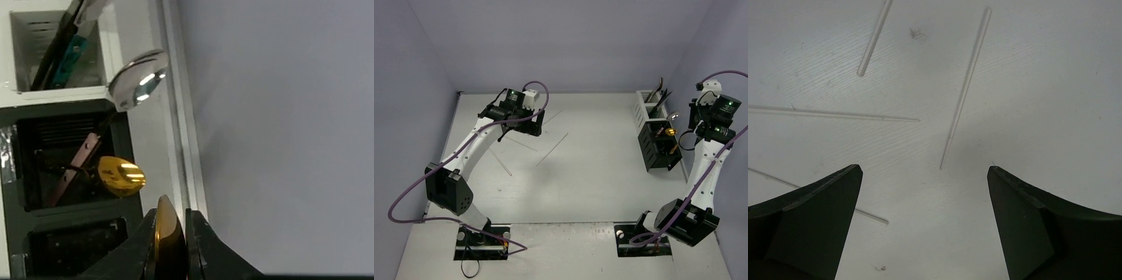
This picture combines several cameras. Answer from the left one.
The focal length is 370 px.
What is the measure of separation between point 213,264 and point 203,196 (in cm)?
41.1

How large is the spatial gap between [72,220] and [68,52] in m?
0.16

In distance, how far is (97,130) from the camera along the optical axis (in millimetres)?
320

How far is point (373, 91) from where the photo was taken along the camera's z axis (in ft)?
0.76

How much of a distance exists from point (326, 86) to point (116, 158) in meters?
0.17

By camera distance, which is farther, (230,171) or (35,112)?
(230,171)

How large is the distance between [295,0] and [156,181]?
0.25 meters

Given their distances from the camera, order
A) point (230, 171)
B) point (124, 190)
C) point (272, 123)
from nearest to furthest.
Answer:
1. point (124, 190)
2. point (272, 123)
3. point (230, 171)

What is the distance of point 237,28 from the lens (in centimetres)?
39.8

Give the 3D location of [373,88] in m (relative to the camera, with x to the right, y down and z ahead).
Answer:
(0.113, -0.031, 0.232)

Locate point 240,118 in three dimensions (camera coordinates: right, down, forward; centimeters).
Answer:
(5.7, -2.3, 40.5)

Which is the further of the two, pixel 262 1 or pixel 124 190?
pixel 262 1

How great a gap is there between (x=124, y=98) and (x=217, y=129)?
18.4 centimetres

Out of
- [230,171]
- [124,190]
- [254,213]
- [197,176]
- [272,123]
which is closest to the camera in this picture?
[124,190]

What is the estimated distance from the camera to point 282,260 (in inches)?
13.35

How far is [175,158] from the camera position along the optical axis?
473mm

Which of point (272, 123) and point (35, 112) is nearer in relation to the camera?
point (35, 112)

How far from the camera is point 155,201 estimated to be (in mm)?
445

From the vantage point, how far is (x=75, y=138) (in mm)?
364

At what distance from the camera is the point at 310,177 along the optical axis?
0.30 m

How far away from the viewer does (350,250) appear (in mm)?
255

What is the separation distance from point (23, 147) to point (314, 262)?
25.6 centimetres

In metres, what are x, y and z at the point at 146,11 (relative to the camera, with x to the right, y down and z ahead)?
(-0.055, -0.169, 0.502)
